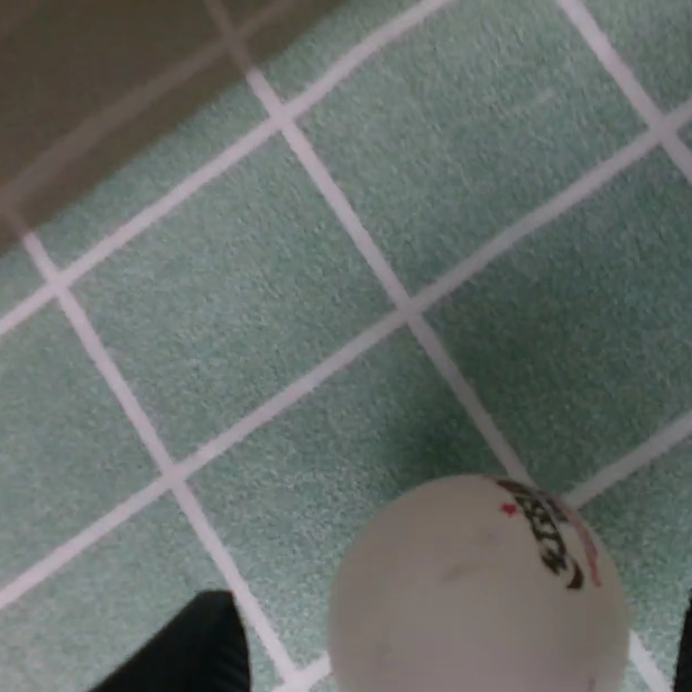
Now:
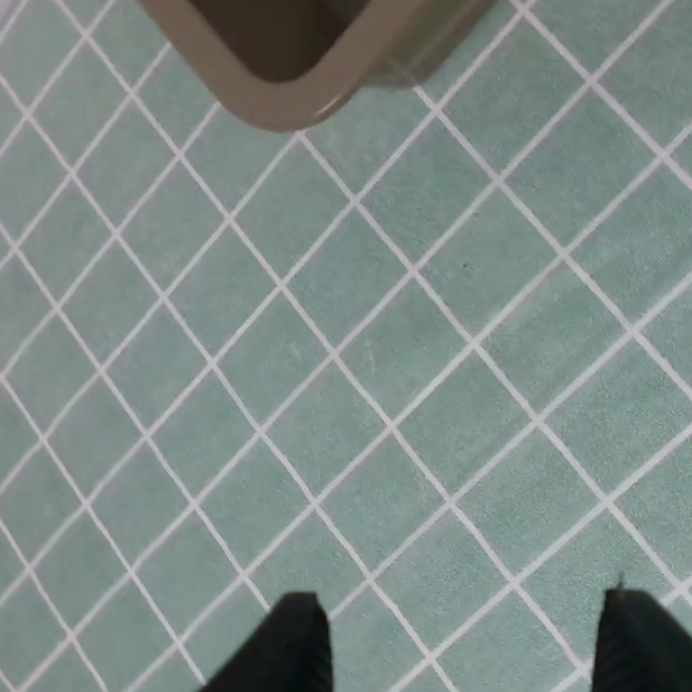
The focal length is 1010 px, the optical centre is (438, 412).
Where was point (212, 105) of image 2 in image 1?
out of view
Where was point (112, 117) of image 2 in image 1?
out of view
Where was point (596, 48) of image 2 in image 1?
[195, 413]
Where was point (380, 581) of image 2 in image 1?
out of view
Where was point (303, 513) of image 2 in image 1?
out of view
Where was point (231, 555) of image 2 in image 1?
out of view
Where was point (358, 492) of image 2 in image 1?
out of view
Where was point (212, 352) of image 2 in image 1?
out of view
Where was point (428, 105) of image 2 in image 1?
out of view
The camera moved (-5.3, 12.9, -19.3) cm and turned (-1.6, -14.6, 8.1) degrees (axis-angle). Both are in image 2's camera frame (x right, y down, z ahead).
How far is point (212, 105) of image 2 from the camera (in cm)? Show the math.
Same point in image 1: out of view, so can't triangulate
Estimated depth: about 43.5 cm
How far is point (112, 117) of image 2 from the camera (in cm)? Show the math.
Same point in image 1: out of view, so can't triangulate
Estimated depth: about 45.8 cm
